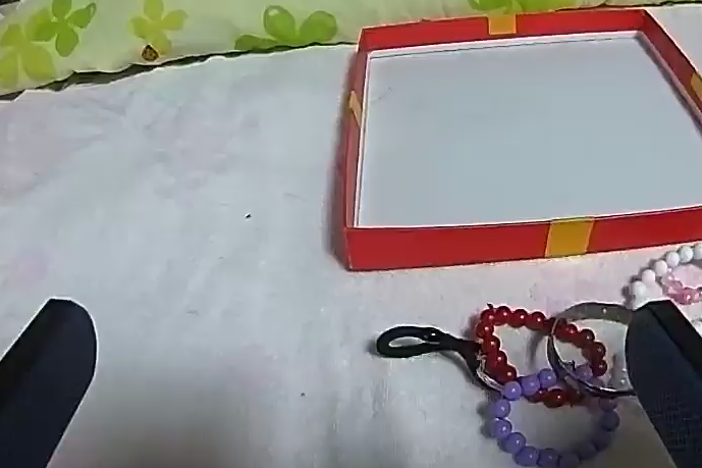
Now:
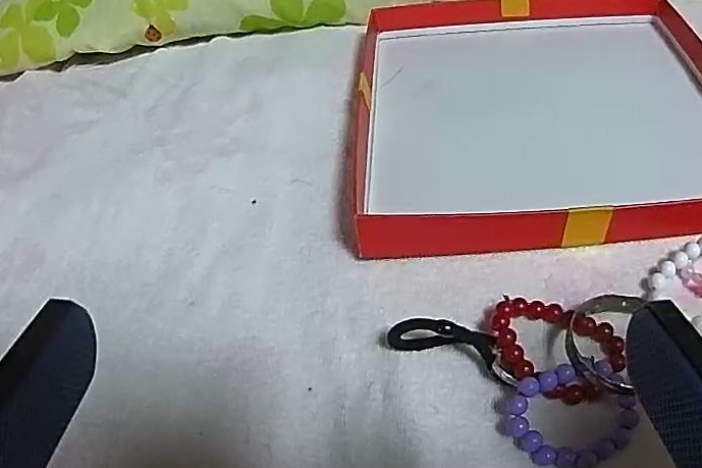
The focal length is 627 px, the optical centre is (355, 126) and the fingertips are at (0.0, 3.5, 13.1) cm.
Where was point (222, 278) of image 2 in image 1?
[221, 289]
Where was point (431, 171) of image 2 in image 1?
[421, 184]
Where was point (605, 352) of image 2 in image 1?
[586, 357]
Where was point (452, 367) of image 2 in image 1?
[440, 373]
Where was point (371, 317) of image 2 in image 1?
[364, 326]
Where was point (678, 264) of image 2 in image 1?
[658, 272]
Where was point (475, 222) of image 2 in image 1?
[462, 234]
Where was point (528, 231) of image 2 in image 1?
[512, 242]
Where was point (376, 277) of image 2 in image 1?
[369, 288]
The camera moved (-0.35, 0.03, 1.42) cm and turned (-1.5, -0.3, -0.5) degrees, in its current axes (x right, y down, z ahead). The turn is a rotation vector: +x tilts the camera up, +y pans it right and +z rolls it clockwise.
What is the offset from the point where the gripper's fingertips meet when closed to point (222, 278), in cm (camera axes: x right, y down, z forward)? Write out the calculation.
Same point in image 1: (221, 289)
Lens distortion: small
Corrected for the turn = (221, 289) rotated by (1.5, 0.3, 0.5) degrees = (224, 270)
Disparity in y = 270 - 278 = -8 px, too small to triangulate
Depth by eye ≈ 34.8 cm
Right of the camera ≈ -7.7 cm
Down from the camera ≈ 8.8 cm
Offset = (right, down, depth) - fingertips = (-7.7, 8.8, 34.8) - (0.0, 3.5, 13.1) = (-7.7, 5.3, 21.7) cm
Between the fingers? no
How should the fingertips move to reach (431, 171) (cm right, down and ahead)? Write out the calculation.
Same point in image 1: (421, 184)
Lens distortion: small
Corrected for the turn = (421, 184) rotated by (1.5, 0.3, 0.5) degrees = (424, 168)
Disparity in x = 424 - 431 = -7 px, too small to triangulate
Depth by eye ≈ 39.4 cm
Right of the camera = (x - centre x) · depth / focal length = (431 - 355) · 39.4 / 627 = 4.8 cm
Down from the camera = (y - centre y) · depth / focal length = (171 - 126) · 39.4 / 627 = 2.8 cm
Offset = (right, down, depth) - fingertips = (4.8, 2.8, 39.4) - (0.0, 3.5, 13.1) = (4.8, -0.7, 26.3) cm
Between the fingers? no
